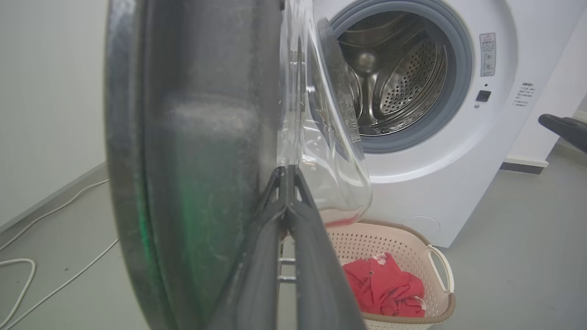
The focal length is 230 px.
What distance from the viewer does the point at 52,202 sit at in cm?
82.6

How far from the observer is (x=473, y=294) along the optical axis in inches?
23.04

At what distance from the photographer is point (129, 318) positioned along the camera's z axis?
0.517 metres

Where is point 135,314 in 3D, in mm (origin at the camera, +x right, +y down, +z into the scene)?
(-374, 377, 523)

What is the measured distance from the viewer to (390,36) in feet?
2.470

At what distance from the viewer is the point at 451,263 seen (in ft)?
2.183

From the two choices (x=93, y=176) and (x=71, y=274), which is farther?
(x=93, y=176)

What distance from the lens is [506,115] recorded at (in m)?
0.453

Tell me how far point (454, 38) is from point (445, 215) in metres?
0.449

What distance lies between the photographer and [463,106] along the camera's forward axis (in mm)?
482

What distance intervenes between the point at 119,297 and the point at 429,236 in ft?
2.865

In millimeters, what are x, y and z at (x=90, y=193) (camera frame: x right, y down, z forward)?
(-825, 144, 902)

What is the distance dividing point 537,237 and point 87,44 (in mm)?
1759

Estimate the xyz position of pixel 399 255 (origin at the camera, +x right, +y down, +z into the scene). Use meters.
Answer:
(0.297, 0.268, 0.614)

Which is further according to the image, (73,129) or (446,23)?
(73,129)

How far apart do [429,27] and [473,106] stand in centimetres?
19.4

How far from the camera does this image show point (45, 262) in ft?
2.072

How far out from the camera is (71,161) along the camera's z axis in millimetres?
820

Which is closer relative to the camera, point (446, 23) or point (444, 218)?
point (446, 23)

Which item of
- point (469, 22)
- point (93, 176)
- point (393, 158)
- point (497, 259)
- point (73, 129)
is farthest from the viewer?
point (93, 176)

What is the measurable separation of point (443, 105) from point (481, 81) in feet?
0.264

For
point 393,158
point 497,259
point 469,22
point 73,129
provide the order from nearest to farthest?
point 469,22 < point 393,158 < point 497,259 < point 73,129

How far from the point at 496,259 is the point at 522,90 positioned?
0.551 meters
